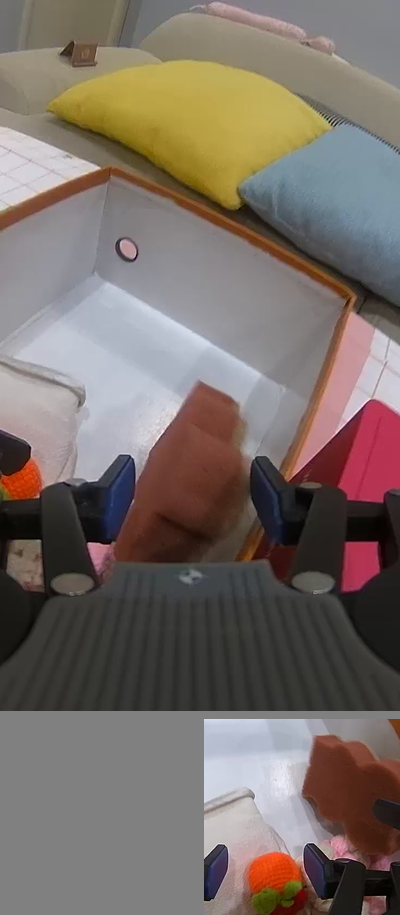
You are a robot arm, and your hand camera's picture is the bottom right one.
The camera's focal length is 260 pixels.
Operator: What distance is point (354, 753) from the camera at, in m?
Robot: Around 0.197 m.
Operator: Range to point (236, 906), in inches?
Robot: It's 7.2 in away.
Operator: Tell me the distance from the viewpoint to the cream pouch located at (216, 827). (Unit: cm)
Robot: It's about 20.2 cm away.
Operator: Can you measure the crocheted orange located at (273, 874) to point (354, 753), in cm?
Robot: Just about 11.0 cm.
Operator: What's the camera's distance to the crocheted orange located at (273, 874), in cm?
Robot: Roughly 18.0 cm.
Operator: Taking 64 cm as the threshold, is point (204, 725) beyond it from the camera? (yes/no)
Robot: No.
